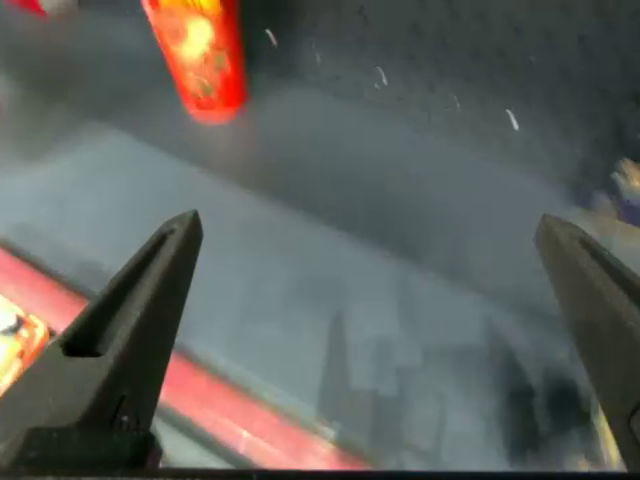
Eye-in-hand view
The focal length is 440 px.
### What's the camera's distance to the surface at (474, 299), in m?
0.342 m

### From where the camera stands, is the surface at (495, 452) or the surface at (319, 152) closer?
the surface at (495, 452)

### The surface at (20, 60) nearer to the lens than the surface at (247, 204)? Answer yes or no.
no

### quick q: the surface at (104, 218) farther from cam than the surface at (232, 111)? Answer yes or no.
no

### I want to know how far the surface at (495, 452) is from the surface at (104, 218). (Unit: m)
0.353 m

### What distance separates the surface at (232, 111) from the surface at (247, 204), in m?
0.124 m

